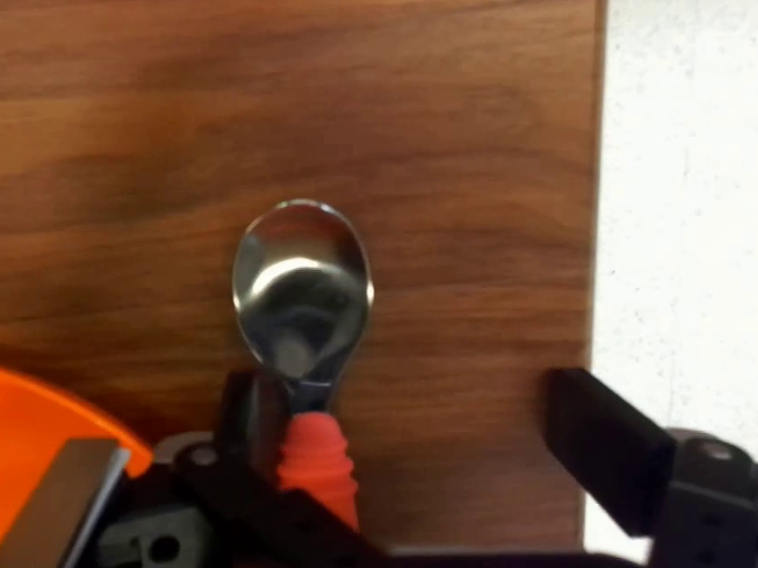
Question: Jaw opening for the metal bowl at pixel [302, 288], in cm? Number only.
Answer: 3.2

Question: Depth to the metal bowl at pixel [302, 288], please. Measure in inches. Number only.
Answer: 5.9

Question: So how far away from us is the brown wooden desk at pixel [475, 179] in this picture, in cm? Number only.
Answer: 14.9

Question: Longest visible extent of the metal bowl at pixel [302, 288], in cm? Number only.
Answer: 5.0

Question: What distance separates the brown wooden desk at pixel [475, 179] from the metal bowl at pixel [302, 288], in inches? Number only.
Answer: 1.8

